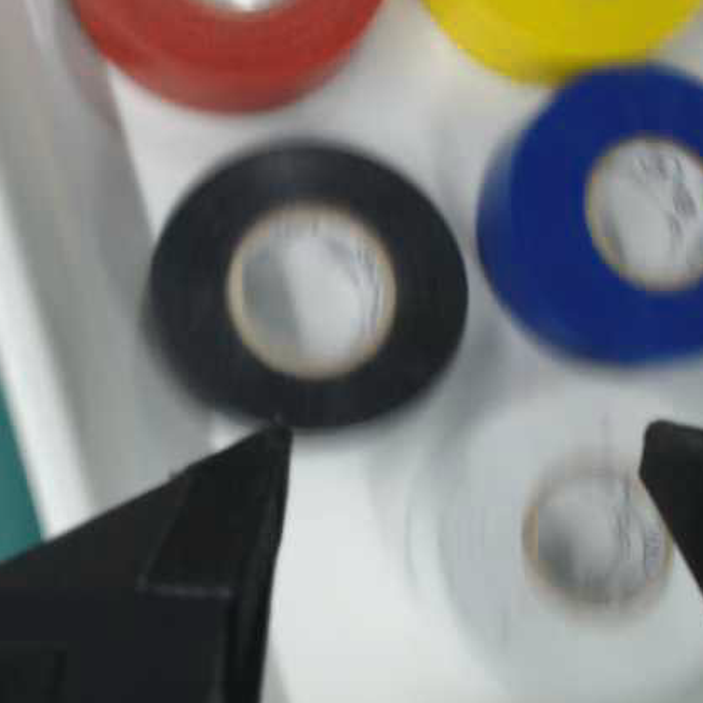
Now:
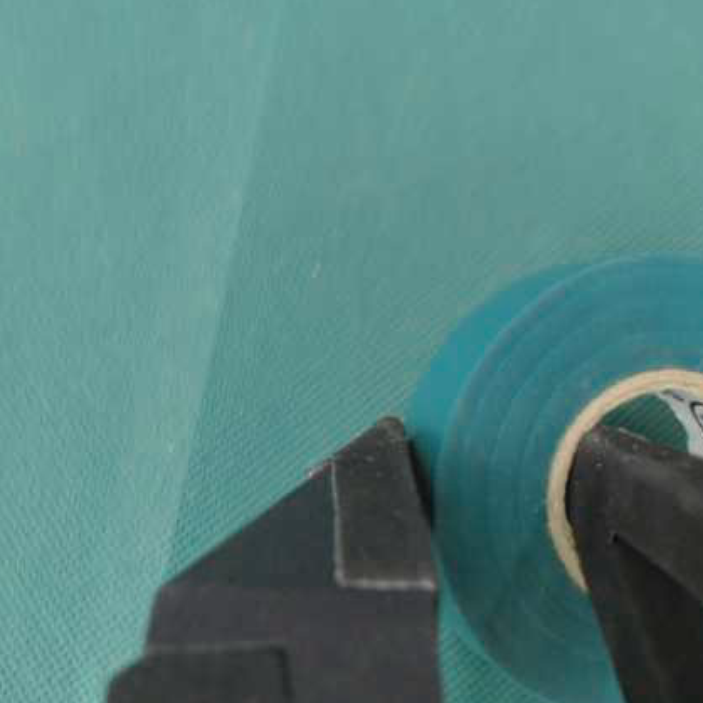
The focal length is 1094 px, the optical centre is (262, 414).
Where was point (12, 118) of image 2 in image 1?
out of view
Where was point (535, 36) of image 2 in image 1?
out of view
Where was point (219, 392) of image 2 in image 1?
out of view
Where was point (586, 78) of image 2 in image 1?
out of view
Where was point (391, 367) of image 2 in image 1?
out of view
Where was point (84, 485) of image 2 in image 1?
out of view
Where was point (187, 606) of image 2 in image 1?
on the gripper
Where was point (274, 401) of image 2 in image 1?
out of view
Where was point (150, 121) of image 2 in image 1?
out of view
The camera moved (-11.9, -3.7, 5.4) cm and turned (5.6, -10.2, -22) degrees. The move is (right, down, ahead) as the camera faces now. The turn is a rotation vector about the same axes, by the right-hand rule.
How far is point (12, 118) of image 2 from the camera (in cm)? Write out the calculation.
Same point in image 1: out of view, so can't triangulate
Estimated depth ≈ 20.3 cm
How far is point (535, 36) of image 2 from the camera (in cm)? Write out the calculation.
Same point in image 1: out of view, so can't triangulate
Estimated depth ≈ 21.2 cm
